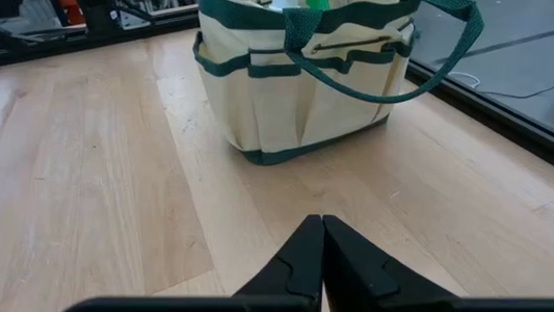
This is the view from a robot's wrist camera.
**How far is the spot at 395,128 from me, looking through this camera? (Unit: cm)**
Close to 35.3 cm.

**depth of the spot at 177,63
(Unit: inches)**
The depth is 21.2 in.

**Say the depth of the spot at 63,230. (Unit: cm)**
It's 27.5 cm away.

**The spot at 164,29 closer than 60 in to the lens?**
Yes.

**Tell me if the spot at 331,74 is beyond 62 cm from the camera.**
No.

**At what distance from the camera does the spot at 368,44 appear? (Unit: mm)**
It's about 257 mm away.

